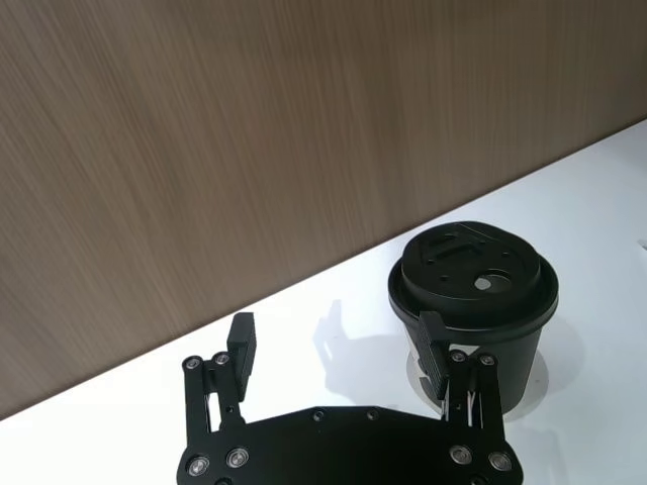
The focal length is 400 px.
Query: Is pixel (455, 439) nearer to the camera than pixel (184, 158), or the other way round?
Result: pixel (455, 439)
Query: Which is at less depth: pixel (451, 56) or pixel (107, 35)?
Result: pixel (107, 35)
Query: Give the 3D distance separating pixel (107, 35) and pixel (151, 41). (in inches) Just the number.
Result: 1.1
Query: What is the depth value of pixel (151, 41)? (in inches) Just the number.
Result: 11.2
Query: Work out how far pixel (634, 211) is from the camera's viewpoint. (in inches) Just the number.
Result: 15.8
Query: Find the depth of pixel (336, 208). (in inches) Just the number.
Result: 16.2
